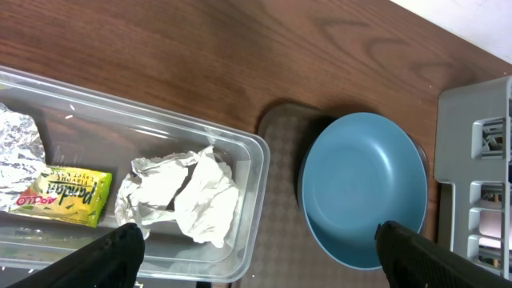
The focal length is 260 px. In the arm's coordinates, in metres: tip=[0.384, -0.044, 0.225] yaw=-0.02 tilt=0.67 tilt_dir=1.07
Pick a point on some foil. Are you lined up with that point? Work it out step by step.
Foil: pixel (22, 149)
Where the gripper would land, going straight down: (192, 197)
Error right in the image ≈ -0.162 m
Error up in the image ≈ 0.046 m
Image right, in the arm's axes = (cos(yaw), sin(yaw)) = (cos(-0.02), sin(-0.02)) = (1.000, -0.020)
Image up, in the arm's axes = (-sin(yaw), cos(yaw)) = (0.020, 1.000)
Move = error right × image right + error up × image up = -0.162 × (1.000, -0.020) + 0.046 × (0.020, 1.000) = (-0.161, 0.049) m
Goal = tip + move = (0.384, -0.044) + (-0.161, 0.049) = (0.223, 0.005) m
Distance to move = √((-0.161)² + 0.049²) = 0.168 m
Lined up (within 0.02 m)? 0.168 ≥ 0.02, so no
